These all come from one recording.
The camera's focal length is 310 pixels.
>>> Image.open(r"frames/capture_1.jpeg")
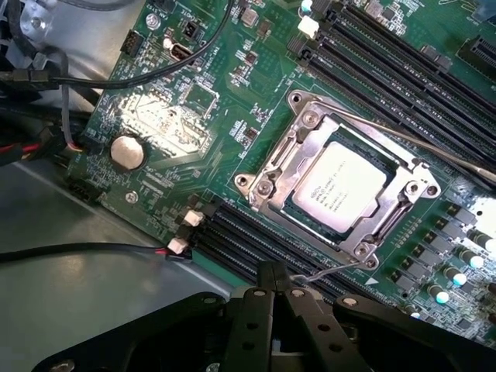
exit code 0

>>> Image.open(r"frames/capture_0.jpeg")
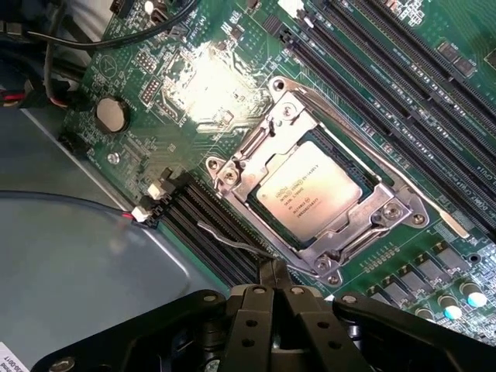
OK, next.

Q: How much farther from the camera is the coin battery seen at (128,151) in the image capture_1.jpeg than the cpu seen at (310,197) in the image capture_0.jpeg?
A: 2.4cm
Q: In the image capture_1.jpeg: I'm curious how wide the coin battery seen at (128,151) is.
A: 2.2cm
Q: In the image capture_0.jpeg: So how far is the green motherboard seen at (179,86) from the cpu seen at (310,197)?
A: 9.3cm
